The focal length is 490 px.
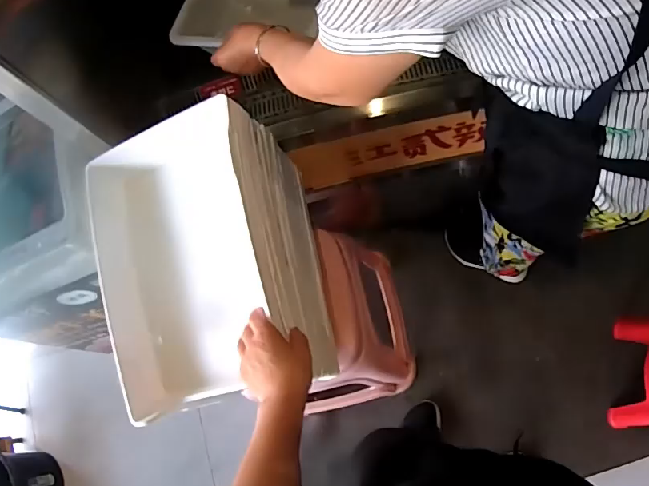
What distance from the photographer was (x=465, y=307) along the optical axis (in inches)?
53.33

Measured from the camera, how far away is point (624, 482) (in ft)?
3.570

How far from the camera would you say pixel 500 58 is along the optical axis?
0.381 m

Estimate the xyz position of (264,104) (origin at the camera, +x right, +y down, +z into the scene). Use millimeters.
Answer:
(-121, -267, 927)

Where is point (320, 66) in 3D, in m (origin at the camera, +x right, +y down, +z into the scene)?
(-0.008, -0.176, 0.471)

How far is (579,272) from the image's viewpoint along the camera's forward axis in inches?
47.13

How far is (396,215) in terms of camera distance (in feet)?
5.190

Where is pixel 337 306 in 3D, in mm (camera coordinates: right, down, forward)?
(24, 116, 906)

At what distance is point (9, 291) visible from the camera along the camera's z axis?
0.867 metres

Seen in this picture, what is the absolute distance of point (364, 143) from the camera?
3.076 feet

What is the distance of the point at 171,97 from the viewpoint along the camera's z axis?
3.030 feet

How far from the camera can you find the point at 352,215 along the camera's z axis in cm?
129.3
